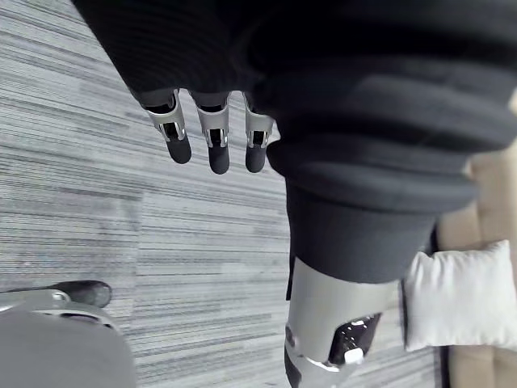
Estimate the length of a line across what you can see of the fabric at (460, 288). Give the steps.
Physical size ≈ 36.5 cm
Endpoints: (460, 251), (461, 344)
Size in pixels = √((461 - 460)² + (344 - 251)²) = 93 px
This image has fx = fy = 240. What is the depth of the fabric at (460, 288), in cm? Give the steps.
Depth = focal length × physical size / size in pixels = 240 × 36.5 / 93 = 94.2 cm
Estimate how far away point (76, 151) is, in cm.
51.8
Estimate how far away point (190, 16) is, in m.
0.06
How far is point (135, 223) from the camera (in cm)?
55.3
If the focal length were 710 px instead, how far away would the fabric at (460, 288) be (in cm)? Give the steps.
Depth = focal length × physical size / size in pixels = 710 × 36.5 / 93 = 278.7 cm
